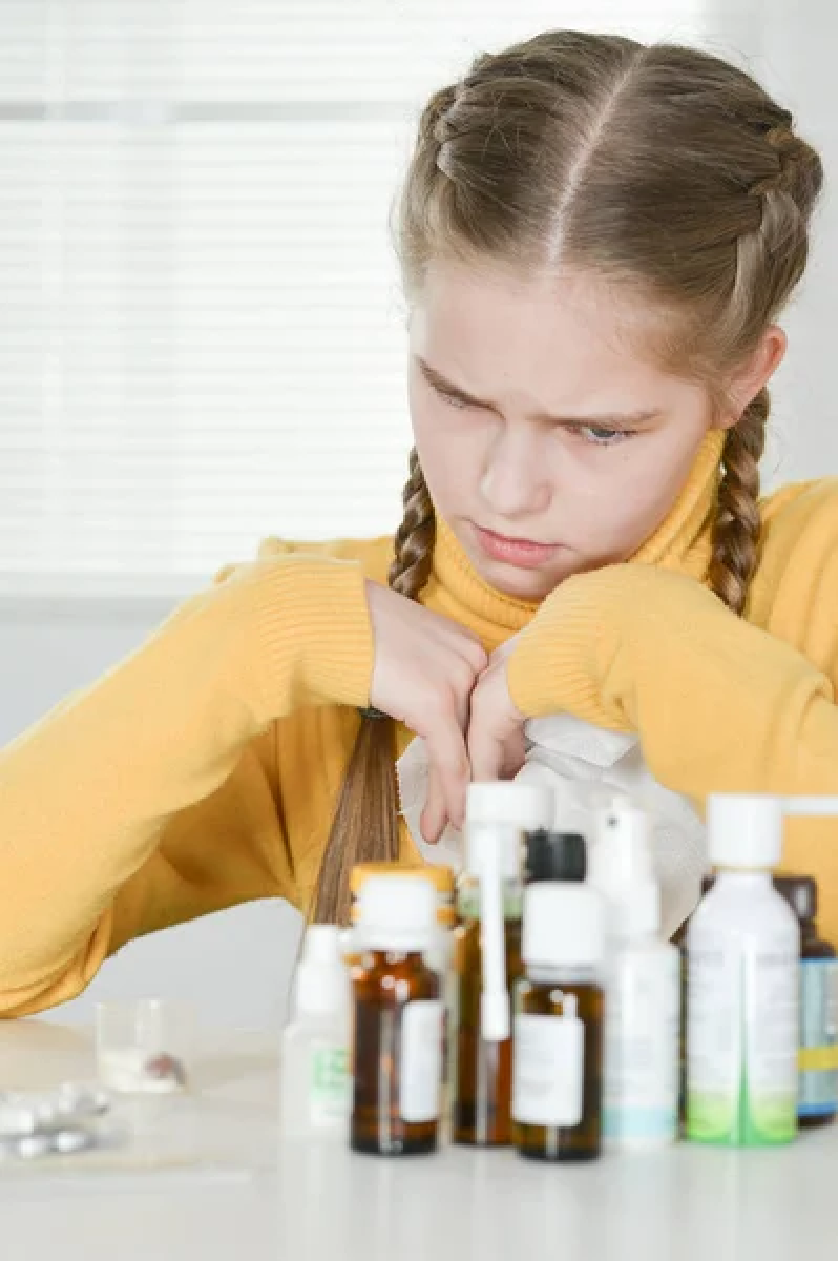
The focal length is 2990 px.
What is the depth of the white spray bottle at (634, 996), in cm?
94.3
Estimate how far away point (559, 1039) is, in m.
0.92
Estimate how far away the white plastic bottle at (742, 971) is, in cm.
94.9
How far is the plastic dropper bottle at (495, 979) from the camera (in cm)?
95.5
